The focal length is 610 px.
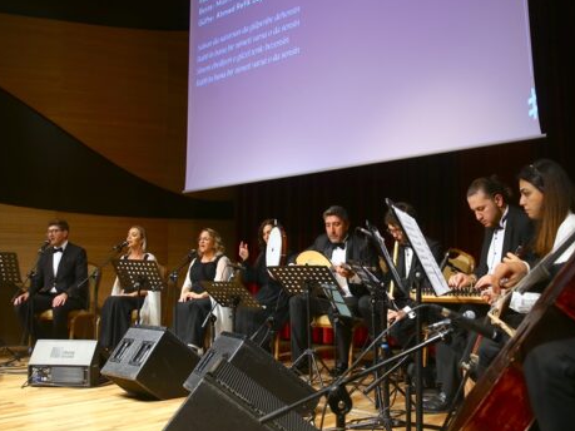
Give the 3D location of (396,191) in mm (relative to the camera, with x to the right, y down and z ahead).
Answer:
(1085, -244, 6040)

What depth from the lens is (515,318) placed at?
282cm

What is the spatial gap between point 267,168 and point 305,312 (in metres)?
1.34

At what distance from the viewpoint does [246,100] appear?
5.85 metres

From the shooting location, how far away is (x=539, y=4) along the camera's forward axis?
4494mm

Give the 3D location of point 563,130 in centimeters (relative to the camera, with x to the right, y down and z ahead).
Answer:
(204, -63, 438)

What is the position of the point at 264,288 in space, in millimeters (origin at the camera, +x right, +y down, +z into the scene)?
(-208, 697, 5875)

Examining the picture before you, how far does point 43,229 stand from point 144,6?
318 centimetres

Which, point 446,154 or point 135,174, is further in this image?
point 135,174

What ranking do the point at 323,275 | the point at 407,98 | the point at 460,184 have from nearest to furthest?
1. the point at 323,275
2. the point at 407,98
3. the point at 460,184

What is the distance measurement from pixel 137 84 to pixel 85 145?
3.45 ft

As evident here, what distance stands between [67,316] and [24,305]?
551 millimetres

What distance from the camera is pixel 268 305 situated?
5.75 metres

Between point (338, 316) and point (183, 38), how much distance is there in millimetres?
5316

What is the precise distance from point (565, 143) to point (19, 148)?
248 inches

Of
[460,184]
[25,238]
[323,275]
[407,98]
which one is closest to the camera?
[323,275]

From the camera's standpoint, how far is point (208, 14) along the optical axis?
6.35m

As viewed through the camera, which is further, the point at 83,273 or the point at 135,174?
the point at 135,174

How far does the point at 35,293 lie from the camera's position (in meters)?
6.54

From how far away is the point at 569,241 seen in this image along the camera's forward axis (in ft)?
5.44

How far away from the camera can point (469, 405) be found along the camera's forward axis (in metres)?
1.66

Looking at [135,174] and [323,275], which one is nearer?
[323,275]

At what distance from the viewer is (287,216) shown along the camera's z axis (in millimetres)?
7145
